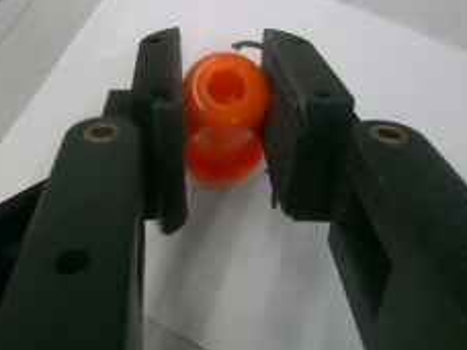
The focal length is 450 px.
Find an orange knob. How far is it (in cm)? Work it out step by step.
Location: (224, 80)
Edge pixels: (227, 54), (227, 183)
Apparent size = 183 − 54 = 129 px
Actual size ≈ 3.1 cm
Depth = focal length × actual size ÷ apparent size = 450 × 3.1 ÷ 129 = 10.8 cm
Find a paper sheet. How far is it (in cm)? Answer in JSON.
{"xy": [242, 285], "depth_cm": 10.6}
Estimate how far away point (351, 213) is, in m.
0.077
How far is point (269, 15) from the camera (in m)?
0.139
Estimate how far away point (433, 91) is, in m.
0.127
